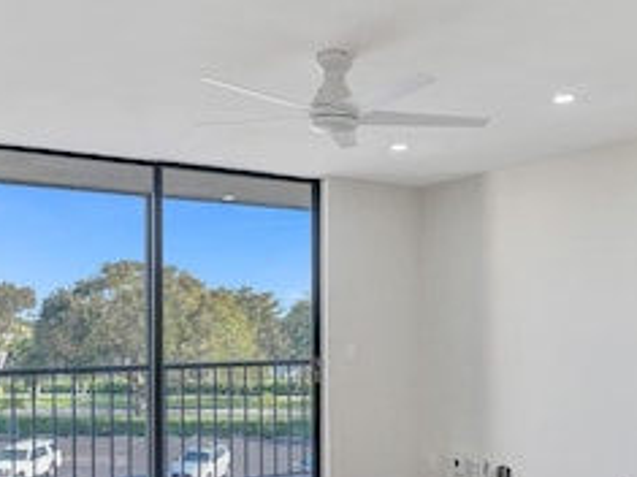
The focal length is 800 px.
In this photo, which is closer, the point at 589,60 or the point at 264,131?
the point at 589,60

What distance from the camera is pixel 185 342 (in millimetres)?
5454

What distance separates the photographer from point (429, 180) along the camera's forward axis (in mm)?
5968

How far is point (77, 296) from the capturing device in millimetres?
5140

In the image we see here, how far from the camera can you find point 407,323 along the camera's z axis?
6.14 metres

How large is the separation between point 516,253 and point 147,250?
2.46 m

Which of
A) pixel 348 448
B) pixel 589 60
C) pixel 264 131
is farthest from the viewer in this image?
pixel 348 448

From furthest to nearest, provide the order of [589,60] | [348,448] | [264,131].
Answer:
[348,448] > [264,131] > [589,60]

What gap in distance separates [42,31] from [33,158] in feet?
6.93

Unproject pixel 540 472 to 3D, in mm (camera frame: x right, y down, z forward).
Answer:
(1458, 1546, 5099)

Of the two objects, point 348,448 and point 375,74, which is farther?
point 348,448

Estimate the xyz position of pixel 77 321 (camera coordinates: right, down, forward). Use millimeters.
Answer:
(-1546, 548, 5140)

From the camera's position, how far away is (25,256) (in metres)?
4.99

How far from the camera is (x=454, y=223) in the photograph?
234 inches

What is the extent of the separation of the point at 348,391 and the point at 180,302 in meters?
1.38

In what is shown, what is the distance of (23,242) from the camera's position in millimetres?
4999

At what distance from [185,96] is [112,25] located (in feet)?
2.81

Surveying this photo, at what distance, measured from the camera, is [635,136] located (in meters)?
4.66

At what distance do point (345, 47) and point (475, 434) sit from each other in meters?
3.44

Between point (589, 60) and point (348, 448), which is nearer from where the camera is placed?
point (589, 60)

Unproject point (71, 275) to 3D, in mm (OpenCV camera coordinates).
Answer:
(-1567, 252, 5127)

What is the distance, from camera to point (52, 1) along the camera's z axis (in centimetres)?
273

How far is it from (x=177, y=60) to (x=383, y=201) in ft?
9.90
